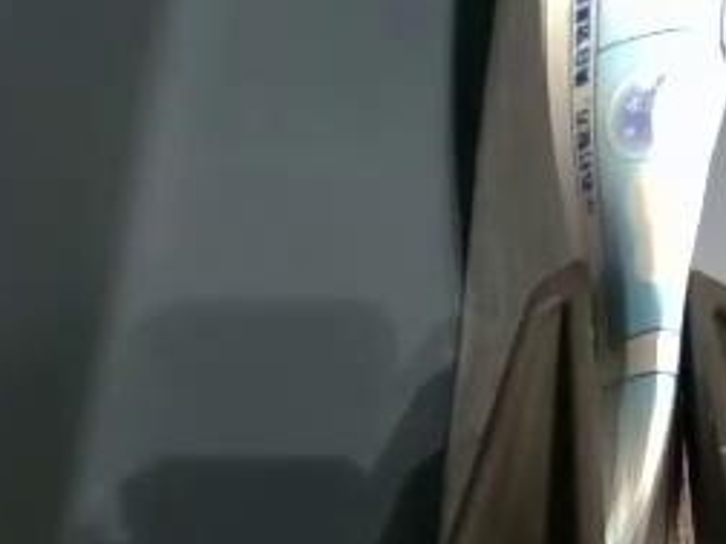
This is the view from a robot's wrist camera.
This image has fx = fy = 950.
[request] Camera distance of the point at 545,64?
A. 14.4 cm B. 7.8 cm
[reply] A
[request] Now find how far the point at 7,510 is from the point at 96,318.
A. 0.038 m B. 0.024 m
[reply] A
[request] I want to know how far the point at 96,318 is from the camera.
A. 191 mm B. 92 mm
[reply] A
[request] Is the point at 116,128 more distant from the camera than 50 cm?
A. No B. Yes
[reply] A
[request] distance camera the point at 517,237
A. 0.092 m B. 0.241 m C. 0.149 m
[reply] C
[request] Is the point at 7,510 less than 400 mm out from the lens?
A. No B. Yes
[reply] B
